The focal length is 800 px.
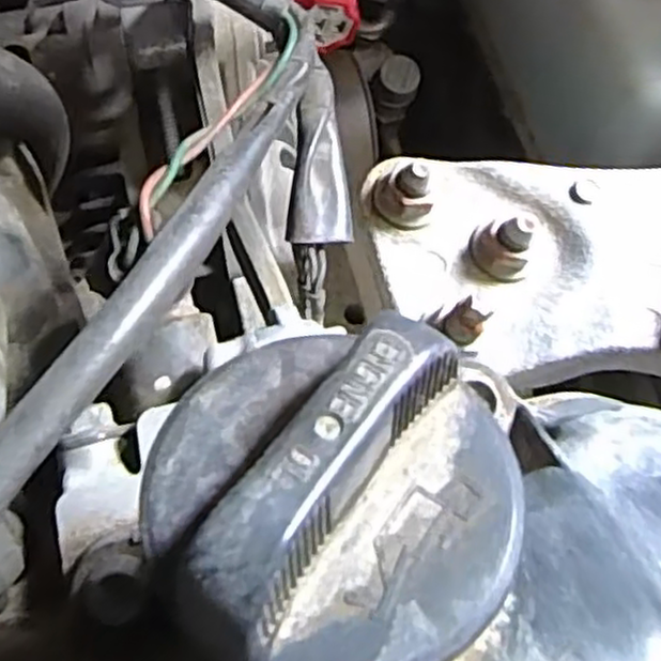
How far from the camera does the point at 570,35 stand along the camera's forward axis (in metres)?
0.313

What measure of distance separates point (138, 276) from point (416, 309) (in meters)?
0.097

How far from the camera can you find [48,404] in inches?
4.91

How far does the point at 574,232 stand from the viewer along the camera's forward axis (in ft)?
0.730

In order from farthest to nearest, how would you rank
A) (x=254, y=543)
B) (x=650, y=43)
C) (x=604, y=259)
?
(x=650, y=43), (x=604, y=259), (x=254, y=543)

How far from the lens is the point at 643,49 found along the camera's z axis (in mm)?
292

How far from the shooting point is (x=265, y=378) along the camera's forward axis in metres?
0.111

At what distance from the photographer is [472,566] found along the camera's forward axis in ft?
0.315

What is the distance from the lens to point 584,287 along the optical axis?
21.8 cm

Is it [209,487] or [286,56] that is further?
[286,56]

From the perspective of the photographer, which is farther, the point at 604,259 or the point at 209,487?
the point at 604,259

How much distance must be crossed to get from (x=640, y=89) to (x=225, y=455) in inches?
9.56

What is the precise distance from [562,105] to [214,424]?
26.5cm

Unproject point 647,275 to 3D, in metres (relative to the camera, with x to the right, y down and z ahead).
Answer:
(0.083, -0.015, 0.216)

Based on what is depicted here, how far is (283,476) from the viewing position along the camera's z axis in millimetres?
87

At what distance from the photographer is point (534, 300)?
0.720 ft

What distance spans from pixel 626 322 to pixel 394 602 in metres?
0.142

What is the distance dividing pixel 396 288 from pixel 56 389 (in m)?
0.114

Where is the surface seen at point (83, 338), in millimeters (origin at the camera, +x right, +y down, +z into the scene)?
(-41, 1, 130)

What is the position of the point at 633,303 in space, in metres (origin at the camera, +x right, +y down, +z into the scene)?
(0.079, -0.007, 0.213)

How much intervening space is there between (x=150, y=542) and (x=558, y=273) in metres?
0.155

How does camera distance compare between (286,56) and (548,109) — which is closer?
(286,56)

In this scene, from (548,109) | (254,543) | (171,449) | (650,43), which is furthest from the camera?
(548,109)
